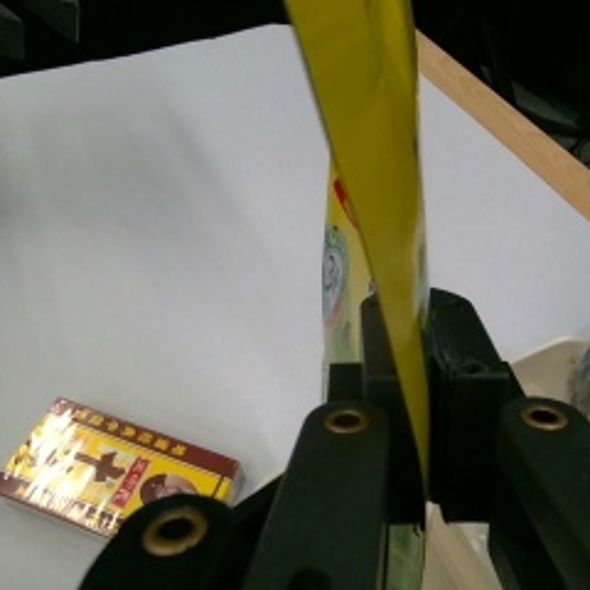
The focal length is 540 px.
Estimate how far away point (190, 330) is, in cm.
37.7
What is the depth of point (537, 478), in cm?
6.0
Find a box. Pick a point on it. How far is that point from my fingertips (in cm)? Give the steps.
Where the fingertips would meet: at (407, 326), depth ≈ 11.2 cm
Box: at (92, 465), depth ≈ 29.1 cm
Ahead = object depth - fingertip depth = 29.1 - 11.2 = 17.9 cm
Right of the fingertips ≈ -15.8 cm
Down from the fingertips ≈ 8.7 cm
Straight-line distance = √(ahead² + right² + down²) = √(17.9² + (-15.8)² + 8.7²) = 25.4 cm
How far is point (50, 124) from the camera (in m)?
0.512
